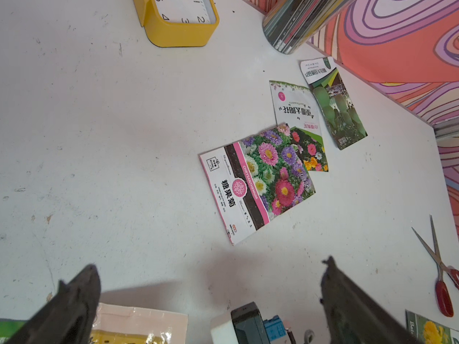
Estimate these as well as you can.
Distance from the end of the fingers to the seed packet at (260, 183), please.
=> 26.5 cm
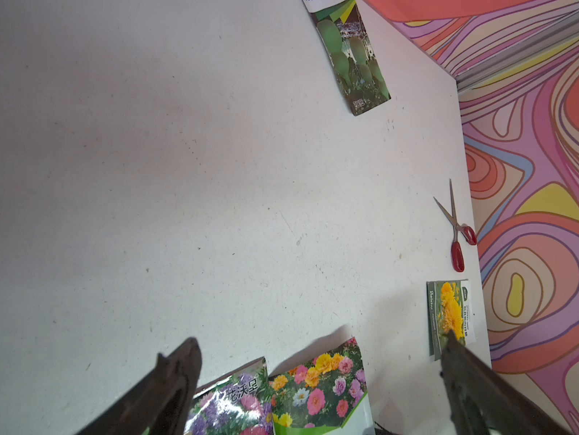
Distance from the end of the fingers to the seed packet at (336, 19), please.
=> 38.2 cm
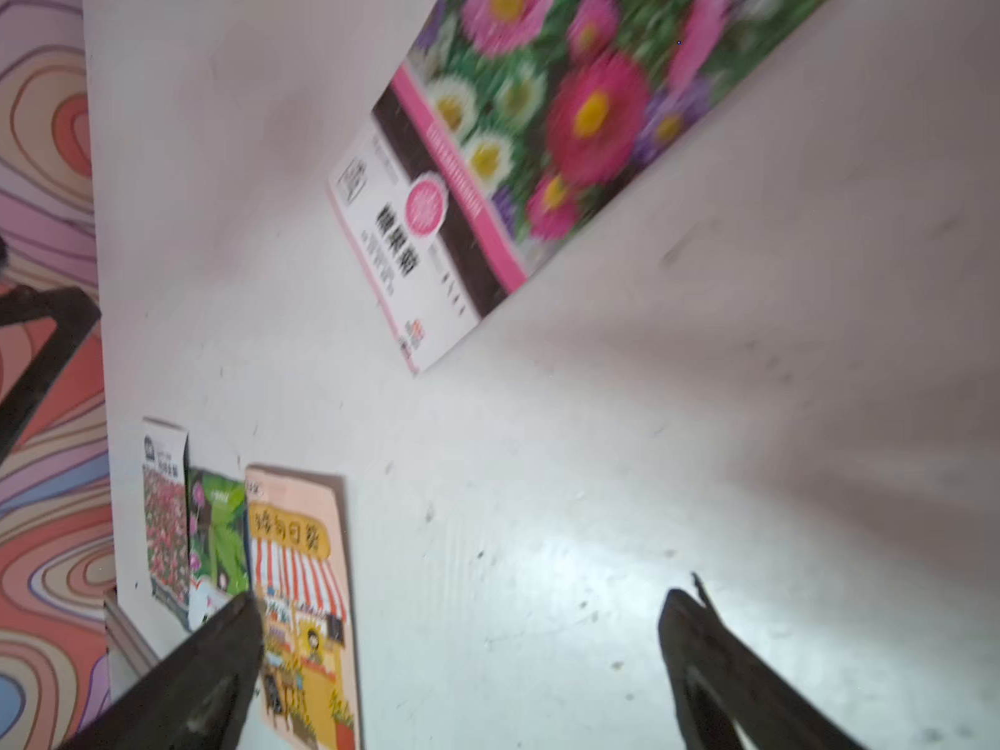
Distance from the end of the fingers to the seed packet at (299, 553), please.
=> 20.4 cm
